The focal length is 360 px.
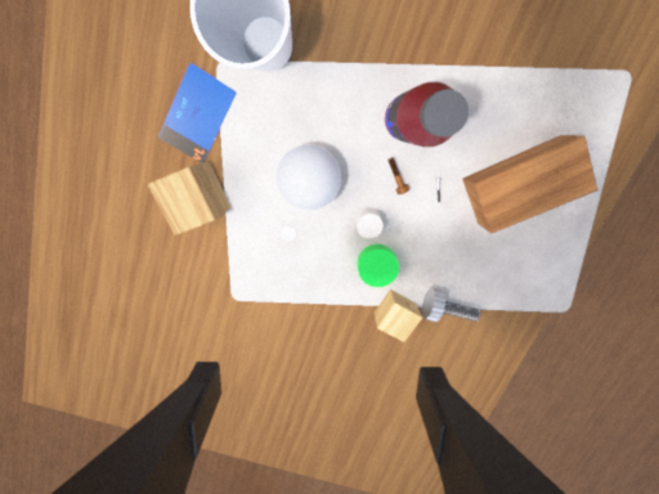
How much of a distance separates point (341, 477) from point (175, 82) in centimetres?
57.6

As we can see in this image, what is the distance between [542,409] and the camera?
123.6 centimetres

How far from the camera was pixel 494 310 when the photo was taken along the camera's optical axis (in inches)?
17.79

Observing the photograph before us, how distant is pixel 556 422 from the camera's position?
125.2cm

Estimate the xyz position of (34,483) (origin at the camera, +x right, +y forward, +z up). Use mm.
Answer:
(-1149, 1407, -919)

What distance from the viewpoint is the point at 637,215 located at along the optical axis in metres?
1.016

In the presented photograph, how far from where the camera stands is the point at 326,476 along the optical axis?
54.8cm

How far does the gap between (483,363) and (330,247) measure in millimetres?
258

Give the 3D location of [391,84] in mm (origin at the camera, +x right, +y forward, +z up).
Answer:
(64, 371, 167)

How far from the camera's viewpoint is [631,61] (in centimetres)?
36.0

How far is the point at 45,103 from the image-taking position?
0.387 m

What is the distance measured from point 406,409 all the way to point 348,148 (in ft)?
1.188

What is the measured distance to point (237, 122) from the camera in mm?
387

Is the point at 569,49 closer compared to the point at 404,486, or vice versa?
the point at 569,49

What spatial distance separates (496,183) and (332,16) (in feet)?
0.755

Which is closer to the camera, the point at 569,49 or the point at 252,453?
the point at 569,49

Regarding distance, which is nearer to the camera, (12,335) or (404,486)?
(404,486)
